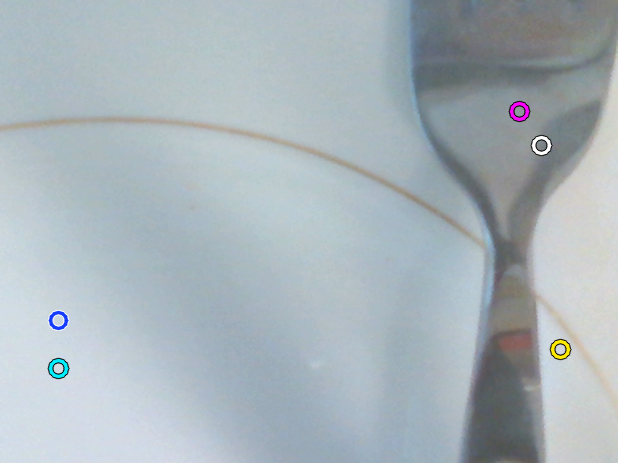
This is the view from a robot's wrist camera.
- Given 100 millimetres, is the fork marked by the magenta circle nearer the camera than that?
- nope
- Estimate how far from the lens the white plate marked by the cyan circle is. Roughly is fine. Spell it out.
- one hundred forty-six millimetres
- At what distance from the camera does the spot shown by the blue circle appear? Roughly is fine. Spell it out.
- one hundred forty-five millimetres
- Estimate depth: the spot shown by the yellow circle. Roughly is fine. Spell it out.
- one hundred forty-eight millimetres
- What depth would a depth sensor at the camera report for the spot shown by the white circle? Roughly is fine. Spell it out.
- one hundred thirty-seven millimetres
